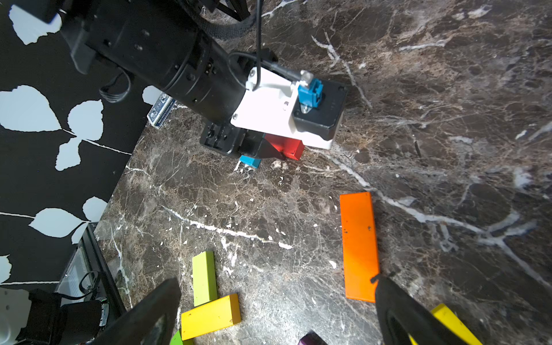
breadth of the flat orange block located at (358, 244) ... 29 mm
the red block located at (288, 146) depth value ... 250 mm
